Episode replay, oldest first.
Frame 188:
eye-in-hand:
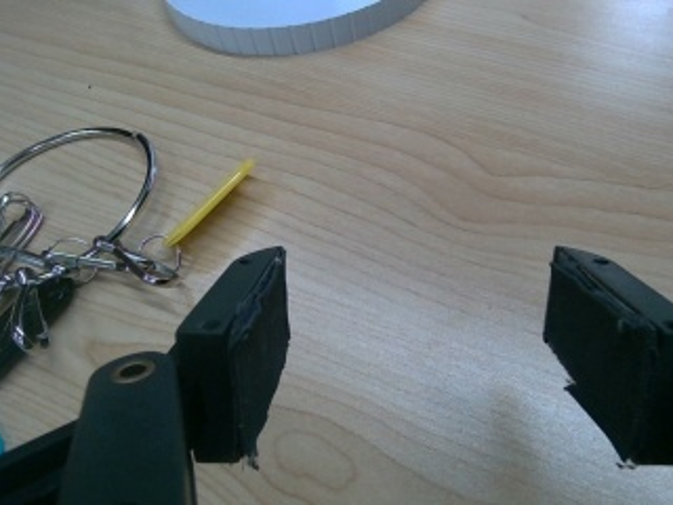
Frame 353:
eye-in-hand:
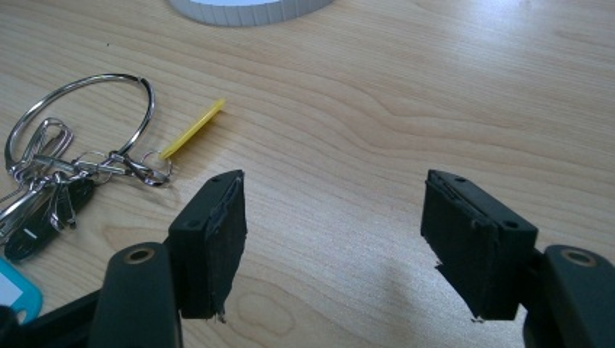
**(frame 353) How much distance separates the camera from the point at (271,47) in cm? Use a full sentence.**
Looking through the camera, the point at (271,47) is about 21.3 centimetres away.

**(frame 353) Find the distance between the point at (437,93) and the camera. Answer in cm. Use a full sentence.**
The depth of the point at (437,93) is 18.0 centimetres.

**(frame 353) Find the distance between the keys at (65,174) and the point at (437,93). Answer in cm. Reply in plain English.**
Straight-line distance, the keys at (65,174) to the point at (437,93): 20.3 centimetres.

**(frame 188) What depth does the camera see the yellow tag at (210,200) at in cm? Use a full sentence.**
In camera coordinates, the yellow tag at (210,200) has a depth of 17.4 centimetres.

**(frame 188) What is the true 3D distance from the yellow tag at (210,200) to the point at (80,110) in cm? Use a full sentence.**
Measured in 3D, the distance from the yellow tag at (210,200) to the point at (80,110) is 11.6 centimetres.

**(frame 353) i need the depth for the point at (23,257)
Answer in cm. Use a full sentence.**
The point at (23,257) has a depth from the camera of 14.0 centimetres.

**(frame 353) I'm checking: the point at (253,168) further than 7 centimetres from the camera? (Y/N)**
Y

